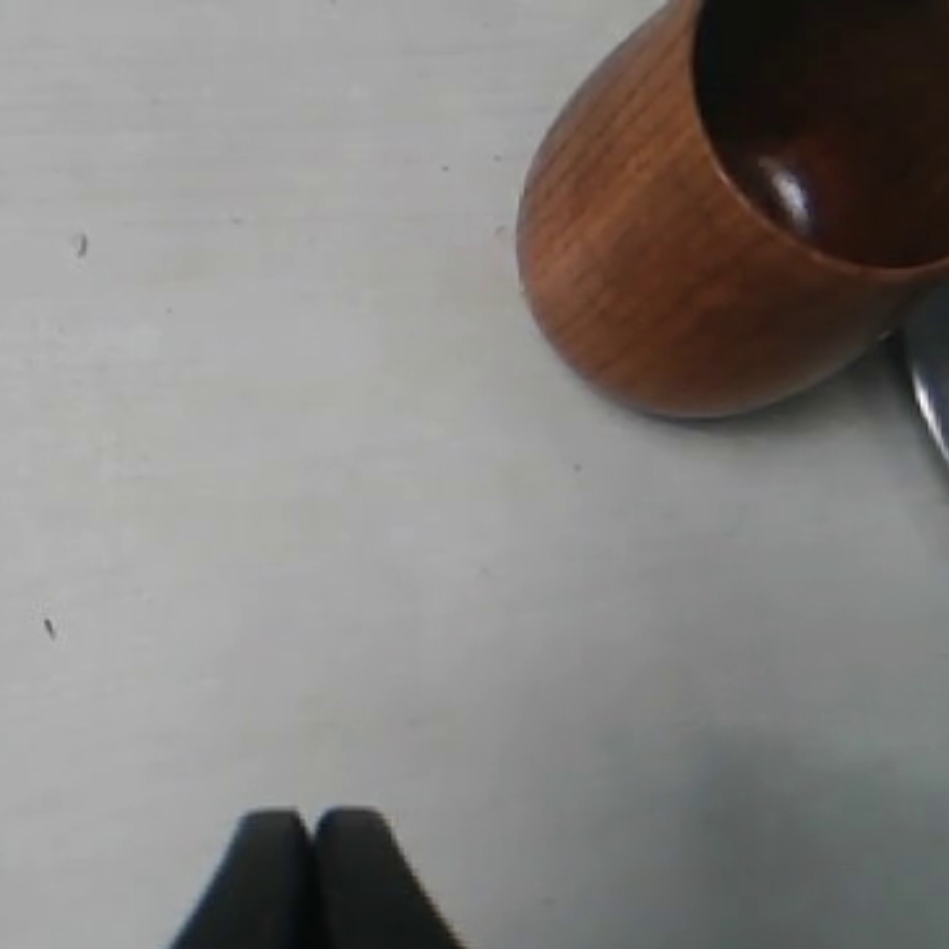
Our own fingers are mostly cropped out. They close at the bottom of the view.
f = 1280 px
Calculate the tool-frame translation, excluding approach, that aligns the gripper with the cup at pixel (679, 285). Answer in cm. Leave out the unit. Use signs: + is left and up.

-6.5, 3.9

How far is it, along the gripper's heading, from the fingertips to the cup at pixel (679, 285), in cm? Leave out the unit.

12.8

